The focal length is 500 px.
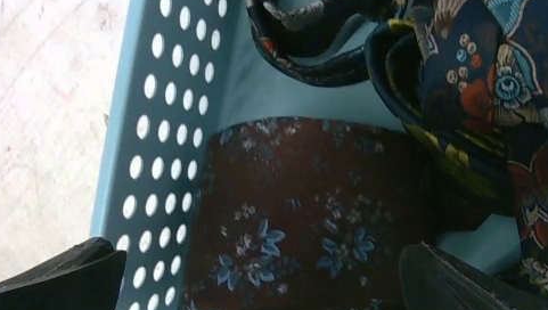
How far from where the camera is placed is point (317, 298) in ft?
0.529

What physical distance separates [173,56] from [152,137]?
32mm

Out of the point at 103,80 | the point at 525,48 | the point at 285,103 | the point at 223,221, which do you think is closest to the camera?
the point at 525,48

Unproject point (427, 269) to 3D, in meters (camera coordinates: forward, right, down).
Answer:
(0.122, 0.038, 0.028)

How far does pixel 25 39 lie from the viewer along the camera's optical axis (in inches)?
10.87

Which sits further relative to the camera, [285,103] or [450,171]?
[285,103]

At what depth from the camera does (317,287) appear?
16.1 cm

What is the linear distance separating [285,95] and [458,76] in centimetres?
10.6

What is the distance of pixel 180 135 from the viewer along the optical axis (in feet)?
0.679

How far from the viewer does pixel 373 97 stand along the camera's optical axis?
0.229 metres

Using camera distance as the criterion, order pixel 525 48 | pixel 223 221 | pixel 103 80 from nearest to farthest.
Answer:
1. pixel 525 48
2. pixel 223 221
3. pixel 103 80

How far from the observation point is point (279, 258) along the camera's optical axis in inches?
6.29

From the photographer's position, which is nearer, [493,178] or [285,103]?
[493,178]

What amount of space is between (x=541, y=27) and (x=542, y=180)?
0.174 feet

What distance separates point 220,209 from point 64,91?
14.5 cm

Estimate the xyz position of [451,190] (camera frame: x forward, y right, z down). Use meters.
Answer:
(0.205, 0.074, 0.015)

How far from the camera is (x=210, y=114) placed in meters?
0.230

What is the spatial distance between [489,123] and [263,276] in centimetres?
8.4

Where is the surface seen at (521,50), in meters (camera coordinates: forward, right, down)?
(0.130, 0.064, -0.027)

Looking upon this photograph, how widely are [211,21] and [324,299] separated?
0.125 m

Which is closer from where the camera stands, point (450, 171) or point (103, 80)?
point (450, 171)

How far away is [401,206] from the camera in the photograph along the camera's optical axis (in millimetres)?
174

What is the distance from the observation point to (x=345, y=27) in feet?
0.716
